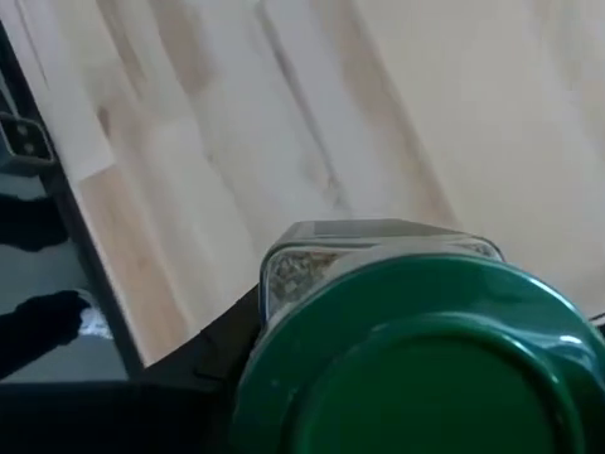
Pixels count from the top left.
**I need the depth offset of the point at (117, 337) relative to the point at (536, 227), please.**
~68 mm

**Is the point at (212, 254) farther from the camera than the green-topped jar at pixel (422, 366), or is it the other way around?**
the point at (212, 254)

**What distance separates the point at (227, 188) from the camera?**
~376 mm

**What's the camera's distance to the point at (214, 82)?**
~379 mm

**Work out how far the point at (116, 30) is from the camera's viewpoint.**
~397 mm

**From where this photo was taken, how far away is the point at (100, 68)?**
~400 mm

